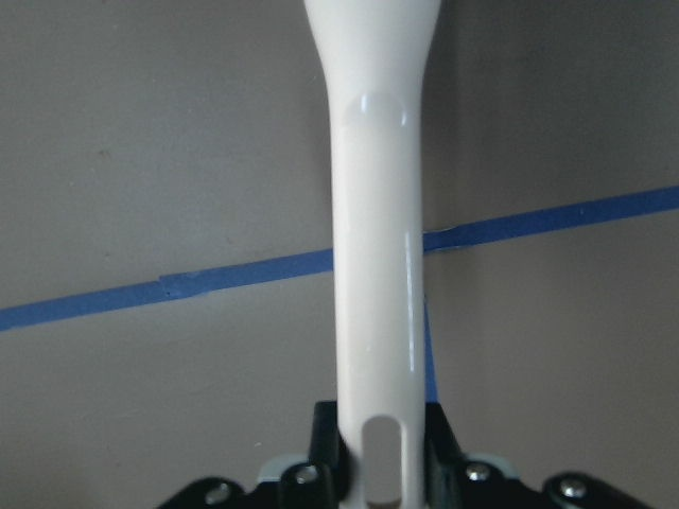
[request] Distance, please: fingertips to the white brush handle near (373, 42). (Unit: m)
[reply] 0.118
